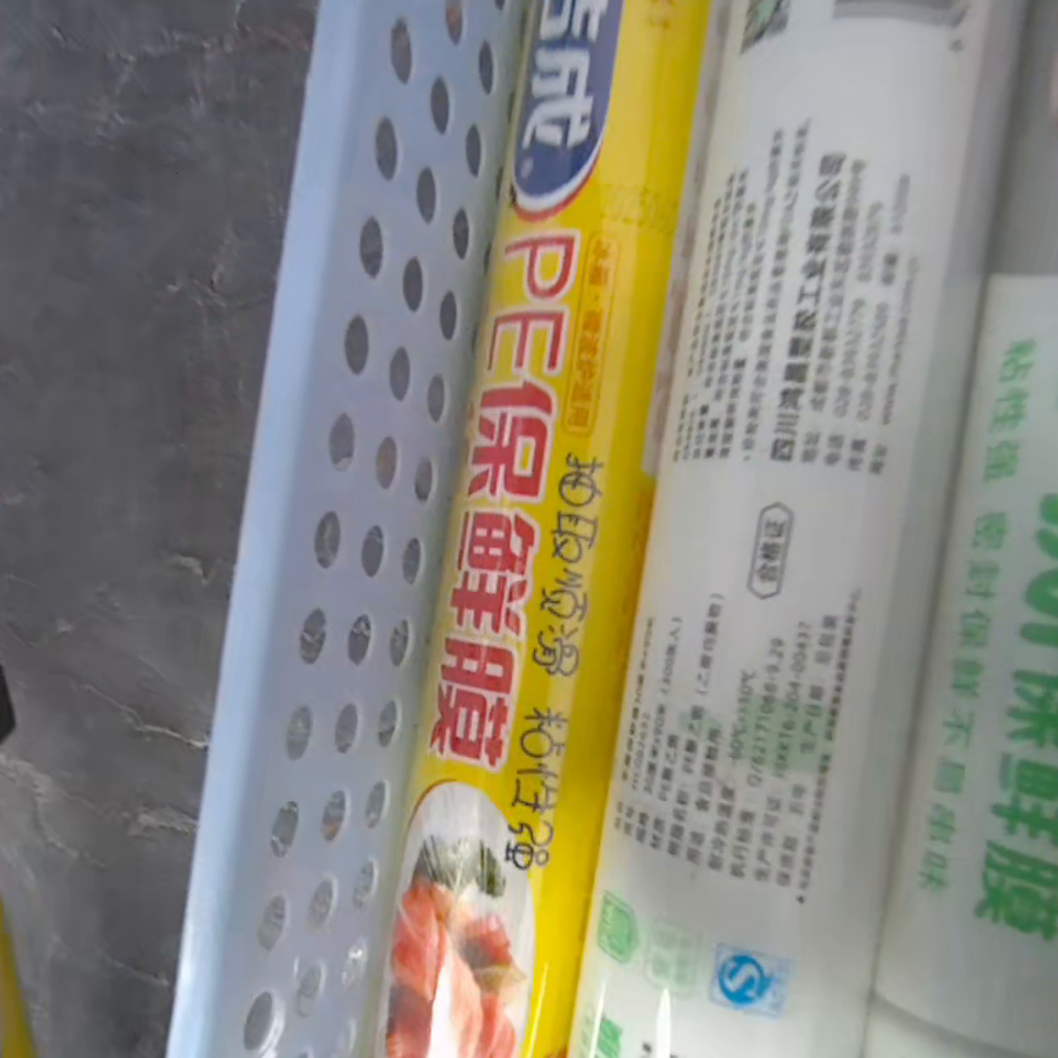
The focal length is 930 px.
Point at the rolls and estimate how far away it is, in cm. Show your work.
Pixel: (757, 690)
Edges: (635, 635), (917, 679)
Size in the image = √((917 − 635)² + (679 − 635)²) = 285 px
True size ≈ 4.2 cm
Depth = focal length × true size ÷ size in the image = 930 × 4.2 ÷ 285 = 13.7 cm
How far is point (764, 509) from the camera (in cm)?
14.4
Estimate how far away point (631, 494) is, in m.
0.161
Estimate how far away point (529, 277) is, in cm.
16.7
